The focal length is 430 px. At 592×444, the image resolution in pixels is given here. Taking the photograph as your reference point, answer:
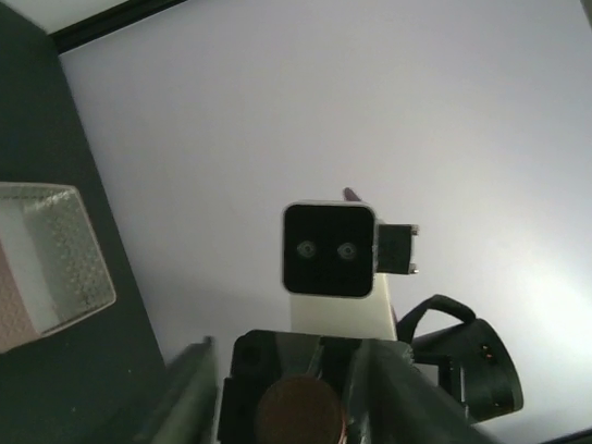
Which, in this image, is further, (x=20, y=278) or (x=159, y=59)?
(x=159, y=59)

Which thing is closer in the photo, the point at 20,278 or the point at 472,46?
the point at 20,278

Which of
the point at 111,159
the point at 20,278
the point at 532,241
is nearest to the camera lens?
the point at 20,278

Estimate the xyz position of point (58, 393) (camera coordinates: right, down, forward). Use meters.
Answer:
(-0.278, 0.201, 0.492)

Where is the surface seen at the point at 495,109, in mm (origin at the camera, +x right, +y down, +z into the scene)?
(366, -207, 781)

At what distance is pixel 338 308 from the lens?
0.657 feet

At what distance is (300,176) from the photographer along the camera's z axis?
31.48 inches

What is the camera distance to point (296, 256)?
7.52 inches

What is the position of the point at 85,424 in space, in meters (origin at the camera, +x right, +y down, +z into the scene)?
(-0.259, 0.249, 0.517)

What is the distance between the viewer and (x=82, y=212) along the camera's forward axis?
587 mm

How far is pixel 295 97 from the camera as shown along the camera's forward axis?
803 mm

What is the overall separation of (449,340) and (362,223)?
114mm

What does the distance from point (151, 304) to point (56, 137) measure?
0.34 metres

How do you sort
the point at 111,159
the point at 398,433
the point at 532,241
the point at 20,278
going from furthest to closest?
the point at 111,159
the point at 532,241
the point at 20,278
the point at 398,433

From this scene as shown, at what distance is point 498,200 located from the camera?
0.78 meters

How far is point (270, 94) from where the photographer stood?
0.81 m

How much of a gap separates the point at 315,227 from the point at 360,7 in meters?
0.74

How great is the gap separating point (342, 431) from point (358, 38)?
2.698 ft

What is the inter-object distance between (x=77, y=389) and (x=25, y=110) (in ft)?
1.34

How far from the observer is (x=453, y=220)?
30.71 inches

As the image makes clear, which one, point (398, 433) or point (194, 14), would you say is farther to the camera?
point (194, 14)

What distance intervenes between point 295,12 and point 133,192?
0.46 metres

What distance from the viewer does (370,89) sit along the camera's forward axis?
0.79 m
